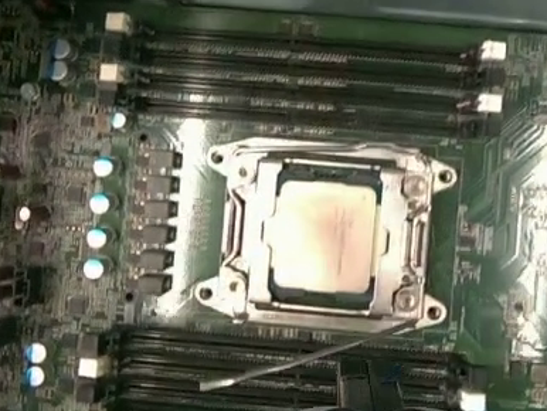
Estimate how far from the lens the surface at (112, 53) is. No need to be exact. It's roughly 0.23 m from the lens.
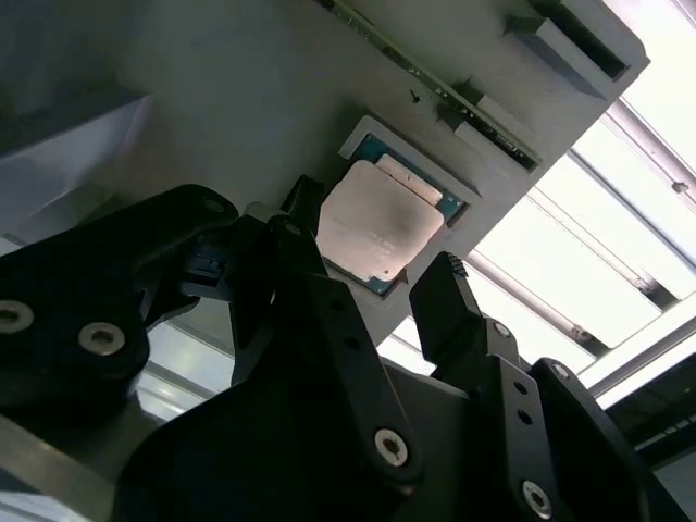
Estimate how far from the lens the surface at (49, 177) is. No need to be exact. It's roughly 0.12 m from the lens.
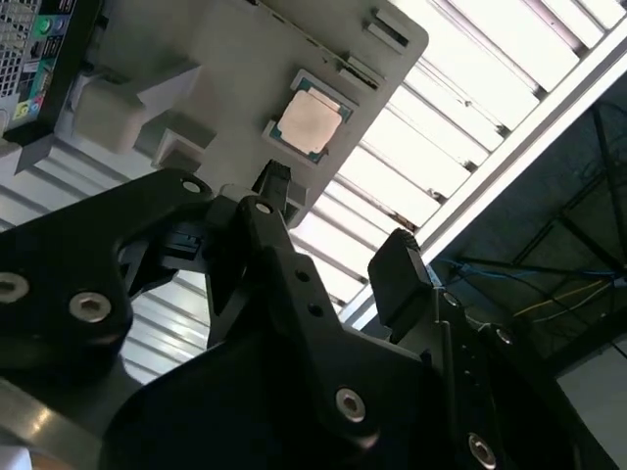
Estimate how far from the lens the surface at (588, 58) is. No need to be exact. It's roughly 0.30 m from the lens.
